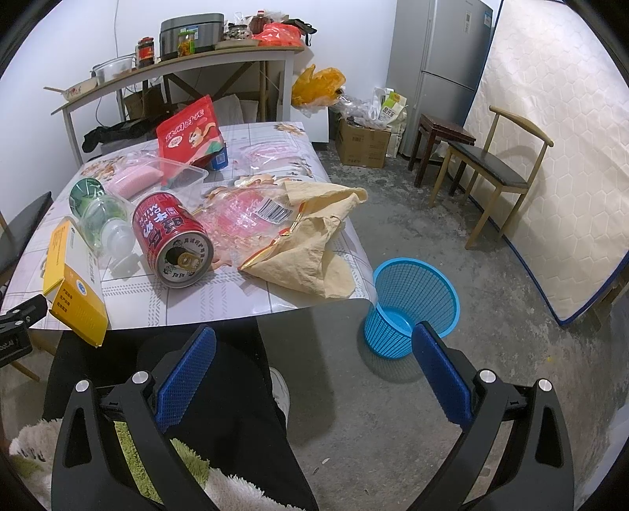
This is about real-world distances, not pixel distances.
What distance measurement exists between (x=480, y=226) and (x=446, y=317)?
2.099 feet

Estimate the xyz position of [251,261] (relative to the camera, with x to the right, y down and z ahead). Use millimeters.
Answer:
(-54, 1, 212)

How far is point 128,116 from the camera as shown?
113.1cm

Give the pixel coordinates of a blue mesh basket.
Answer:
(413, 303)

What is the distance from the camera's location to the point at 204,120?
0.370 metres

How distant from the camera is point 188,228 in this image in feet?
0.596

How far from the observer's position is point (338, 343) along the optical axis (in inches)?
27.22

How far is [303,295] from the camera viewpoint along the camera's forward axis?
21.7cm

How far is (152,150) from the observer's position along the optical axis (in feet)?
1.549

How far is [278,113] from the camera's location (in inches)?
58.30

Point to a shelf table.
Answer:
[181, 67]

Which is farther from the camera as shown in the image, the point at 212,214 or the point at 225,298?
the point at 212,214

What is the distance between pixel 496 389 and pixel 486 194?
1656 mm

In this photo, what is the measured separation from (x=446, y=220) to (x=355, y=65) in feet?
5.154

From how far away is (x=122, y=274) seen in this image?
0.212 meters

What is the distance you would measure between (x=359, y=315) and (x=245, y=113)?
50.77 inches

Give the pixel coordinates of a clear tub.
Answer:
[185,177]

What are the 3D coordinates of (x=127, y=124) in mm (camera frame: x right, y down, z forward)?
(-981, -725, 854)

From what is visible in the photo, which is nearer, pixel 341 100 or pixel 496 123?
pixel 496 123

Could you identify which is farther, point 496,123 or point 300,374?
point 496,123

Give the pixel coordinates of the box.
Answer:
(75, 283)
